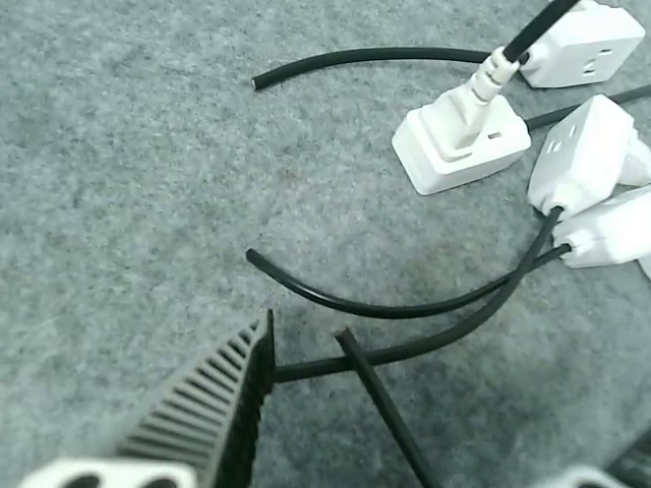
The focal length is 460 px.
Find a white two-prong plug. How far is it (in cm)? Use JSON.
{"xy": [460, 139], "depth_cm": 16.2}
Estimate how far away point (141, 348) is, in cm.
14.1
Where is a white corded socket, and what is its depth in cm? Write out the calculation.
Location: (593, 151)
Opposite edges: (531, 178), (637, 133)
Size in the image = √((637 - 531)² + (178 - 133)²) = 115 px
Physical size ≈ 4.6 cm
Distance from the camera = focal length × physical size / size in the image = 460 × 4.6 / 115 = 18.4 cm
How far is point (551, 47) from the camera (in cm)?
20.5
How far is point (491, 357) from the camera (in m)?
0.165
